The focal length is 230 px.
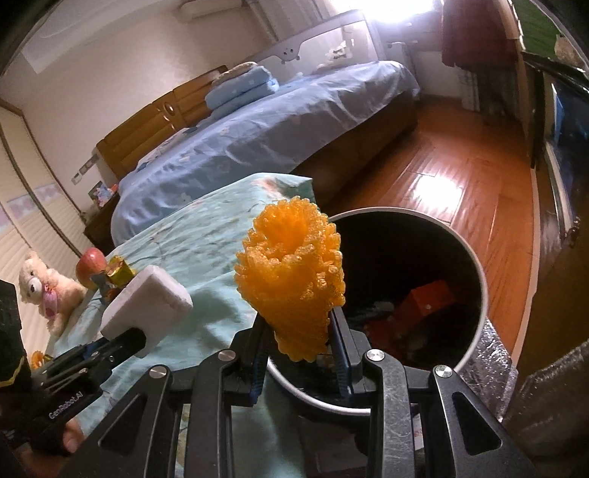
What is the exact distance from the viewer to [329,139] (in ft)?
2.754

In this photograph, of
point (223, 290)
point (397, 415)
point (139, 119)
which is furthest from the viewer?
point (139, 119)

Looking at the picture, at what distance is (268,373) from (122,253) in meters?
0.467

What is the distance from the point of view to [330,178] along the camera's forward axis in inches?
37.40

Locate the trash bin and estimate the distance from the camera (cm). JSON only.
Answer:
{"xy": [479, 279], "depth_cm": 13.9}

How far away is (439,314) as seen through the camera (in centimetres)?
19.3

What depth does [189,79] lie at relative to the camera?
2052 mm

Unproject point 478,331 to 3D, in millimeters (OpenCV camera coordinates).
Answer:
(126, 61, 112)

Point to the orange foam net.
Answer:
(291,272)

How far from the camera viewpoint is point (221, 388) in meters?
0.058

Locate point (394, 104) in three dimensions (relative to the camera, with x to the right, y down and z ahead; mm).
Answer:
(567, -784, 1091)

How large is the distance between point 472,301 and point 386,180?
100.8 centimetres

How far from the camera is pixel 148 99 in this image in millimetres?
1844

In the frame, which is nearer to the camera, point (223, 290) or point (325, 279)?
point (325, 279)

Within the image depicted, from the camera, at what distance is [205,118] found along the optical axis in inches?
81.87

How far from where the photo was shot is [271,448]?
0.359 feet

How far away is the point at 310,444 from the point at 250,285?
0.158m

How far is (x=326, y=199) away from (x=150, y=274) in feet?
2.939

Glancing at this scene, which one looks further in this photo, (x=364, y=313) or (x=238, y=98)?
(x=238, y=98)
